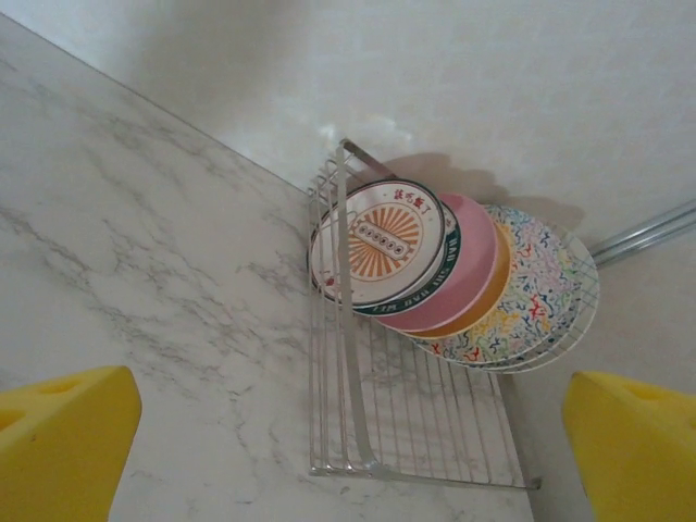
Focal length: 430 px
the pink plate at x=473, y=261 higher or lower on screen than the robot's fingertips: higher
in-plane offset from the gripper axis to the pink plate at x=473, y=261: 13.6 centimetres right, then 16.6 centimetres down
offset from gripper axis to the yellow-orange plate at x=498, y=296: 17.1 centimetres right, then 21.1 centimetres down
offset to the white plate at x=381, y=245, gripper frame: 3.3 centimetres right, then 16.2 centimetres down, then 38.1 centimetres forward
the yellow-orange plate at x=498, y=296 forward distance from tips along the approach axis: 34.7 centimetres
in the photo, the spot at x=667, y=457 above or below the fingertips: below
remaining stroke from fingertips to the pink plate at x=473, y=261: 35.0 centimetres
